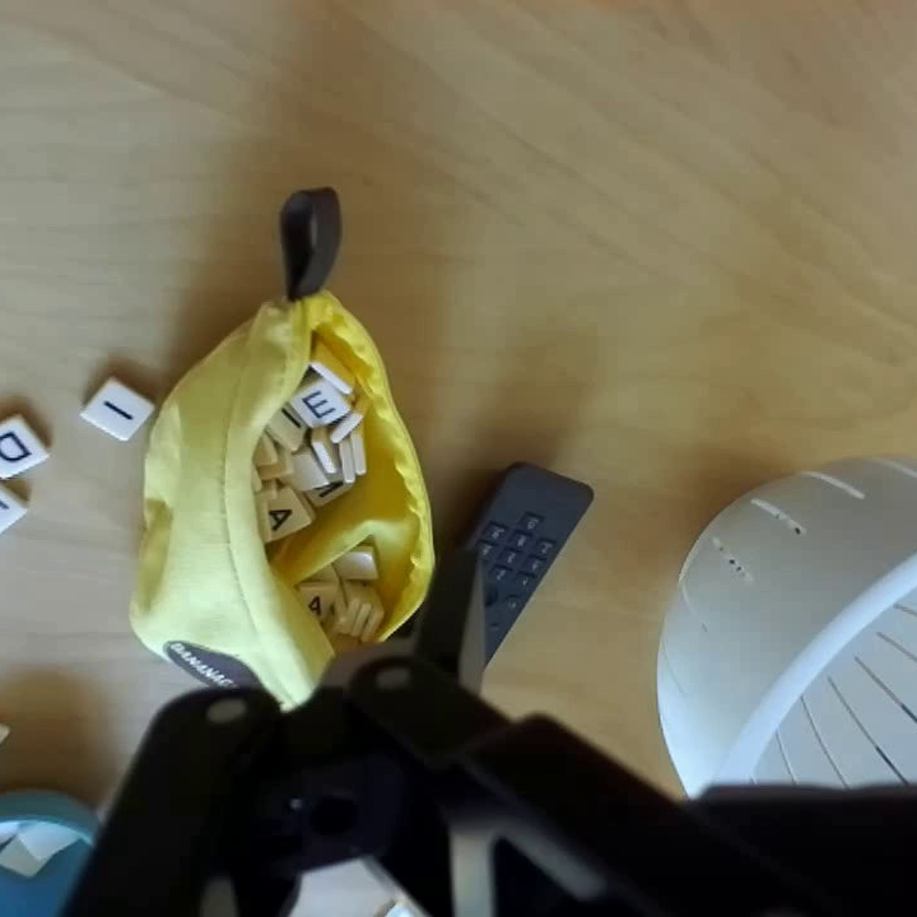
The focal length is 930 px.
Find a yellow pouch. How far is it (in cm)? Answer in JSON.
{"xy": [219, 613], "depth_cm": 35.5}
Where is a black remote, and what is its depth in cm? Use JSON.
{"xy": [531, 513], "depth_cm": 41.1}
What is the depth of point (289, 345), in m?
0.319
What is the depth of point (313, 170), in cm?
34.1
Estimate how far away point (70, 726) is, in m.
0.402
